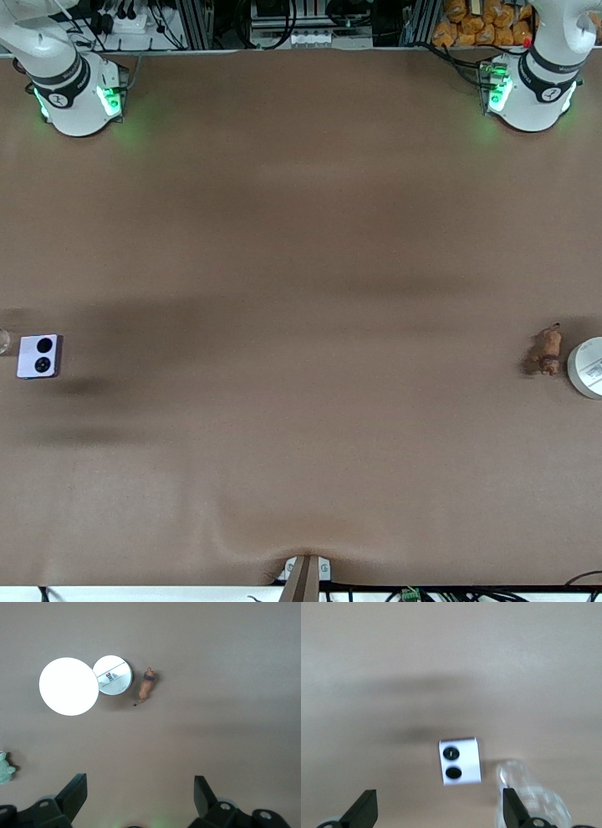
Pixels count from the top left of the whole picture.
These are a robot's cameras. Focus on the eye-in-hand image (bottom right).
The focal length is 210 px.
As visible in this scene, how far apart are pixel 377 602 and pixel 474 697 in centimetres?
24.3

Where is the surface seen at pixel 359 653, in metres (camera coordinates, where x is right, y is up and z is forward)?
(-0.170, 0.115, 0.396)

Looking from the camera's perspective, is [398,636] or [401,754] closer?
[398,636]

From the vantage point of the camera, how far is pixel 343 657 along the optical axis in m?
0.400

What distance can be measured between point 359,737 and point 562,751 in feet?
1.294

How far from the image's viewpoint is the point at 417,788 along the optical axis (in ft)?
1.438

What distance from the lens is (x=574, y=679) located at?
0.373 metres

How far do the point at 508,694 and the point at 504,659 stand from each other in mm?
62

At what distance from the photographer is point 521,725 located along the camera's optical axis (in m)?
0.396

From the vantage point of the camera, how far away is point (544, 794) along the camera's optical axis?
28.1cm

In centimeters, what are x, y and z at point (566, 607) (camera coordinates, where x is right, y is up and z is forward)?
(19.3, 18.1, 35.4)

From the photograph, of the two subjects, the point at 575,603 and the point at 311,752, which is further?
the point at 311,752

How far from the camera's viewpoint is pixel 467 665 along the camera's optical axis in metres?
0.384

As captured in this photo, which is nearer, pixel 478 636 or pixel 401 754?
pixel 478 636

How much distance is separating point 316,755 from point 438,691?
0.289m

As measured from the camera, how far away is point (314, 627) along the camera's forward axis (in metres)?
0.395

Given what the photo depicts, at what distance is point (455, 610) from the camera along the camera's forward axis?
1.212ft
